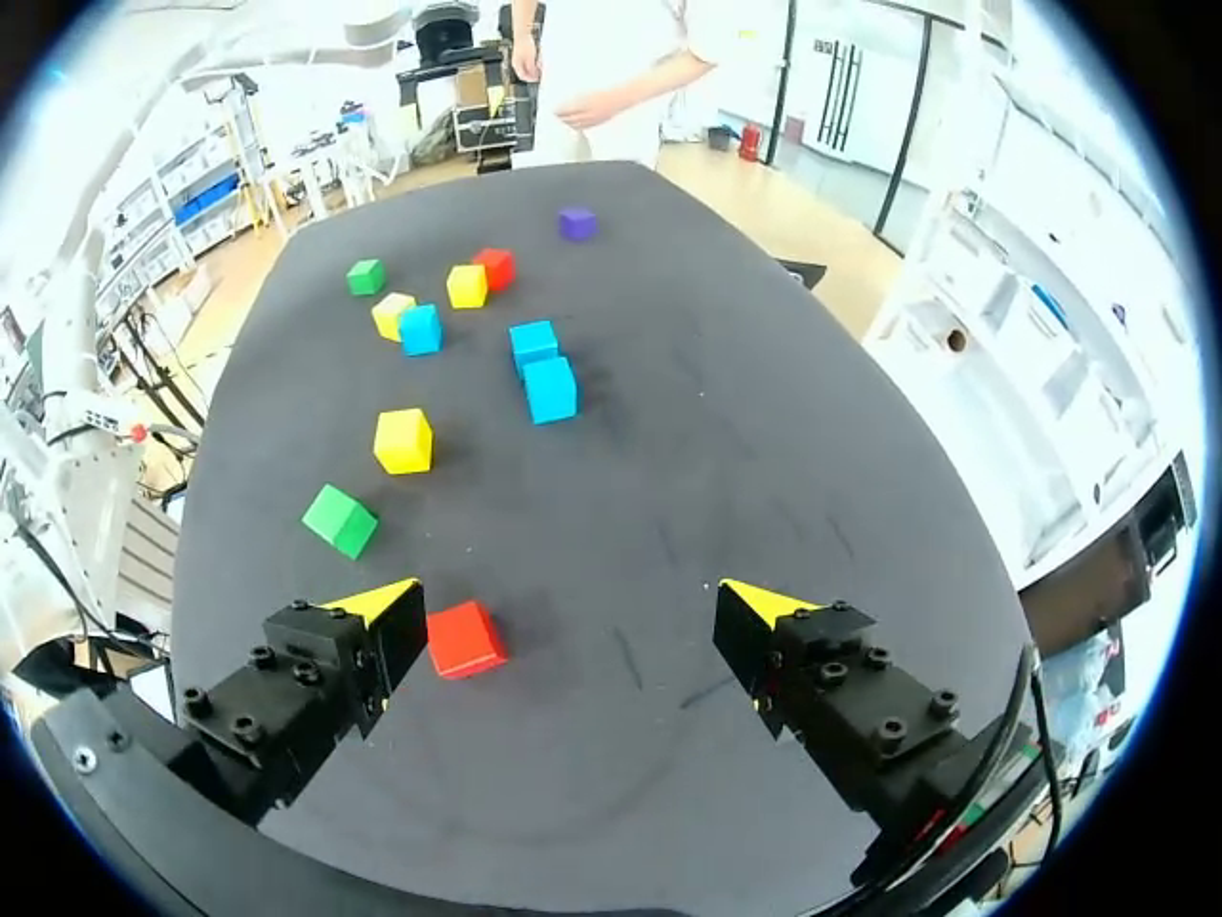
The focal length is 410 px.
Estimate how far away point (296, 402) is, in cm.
28.9
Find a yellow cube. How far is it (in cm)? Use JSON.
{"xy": [405, 434], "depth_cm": 23.3}
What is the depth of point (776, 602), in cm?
8.2
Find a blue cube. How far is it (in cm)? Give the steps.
Pixel: (548, 381)
Edges: (545, 360), (557, 418)
Size in pixels = √((557 − 545)² + (418 − 360)²) = 59 px
True size ≈ 4.0 cm
Distance = focal length × true size / size in pixels = 410 × 4.0 / 59 = 27.8 cm
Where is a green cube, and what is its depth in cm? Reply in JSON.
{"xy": [333, 516], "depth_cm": 19.8}
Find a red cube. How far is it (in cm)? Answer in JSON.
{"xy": [464, 640], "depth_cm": 16.5}
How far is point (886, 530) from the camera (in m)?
0.228
